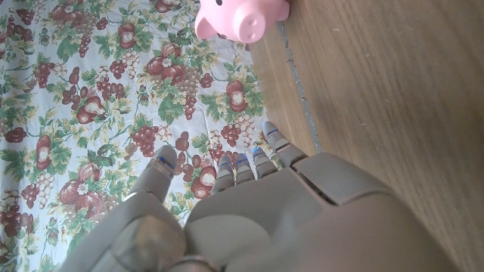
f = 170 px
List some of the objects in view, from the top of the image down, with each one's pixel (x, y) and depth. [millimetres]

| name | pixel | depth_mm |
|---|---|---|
| pink piggy bank | [245, 21] | 184 |
| fruit print tablecloth | [90, 90] | 540 |

